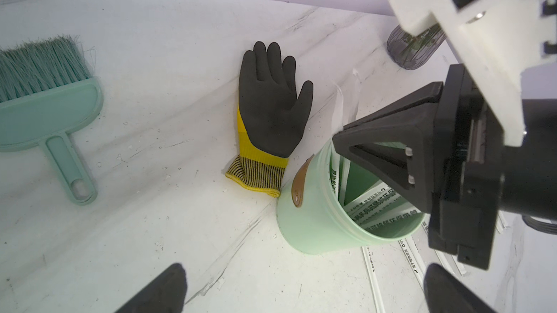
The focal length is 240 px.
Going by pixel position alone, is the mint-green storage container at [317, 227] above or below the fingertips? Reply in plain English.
In the picture, the mint-green storage container at [317, 227] is above the fingertips.
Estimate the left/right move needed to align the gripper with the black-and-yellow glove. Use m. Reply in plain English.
0.053 meters to the left.
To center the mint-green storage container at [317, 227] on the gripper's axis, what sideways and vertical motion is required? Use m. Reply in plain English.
Shift 0.009 meters to the right and 0.085 meters down.
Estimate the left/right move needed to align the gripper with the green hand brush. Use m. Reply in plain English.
0.295 meters to the left.
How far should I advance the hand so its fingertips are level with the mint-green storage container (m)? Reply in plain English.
Approx. 0.109 meters.
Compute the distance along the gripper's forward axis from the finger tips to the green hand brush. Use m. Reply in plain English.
0.191 meters.
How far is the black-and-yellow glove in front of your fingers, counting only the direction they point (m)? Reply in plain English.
0.277 meters along the approach axis.
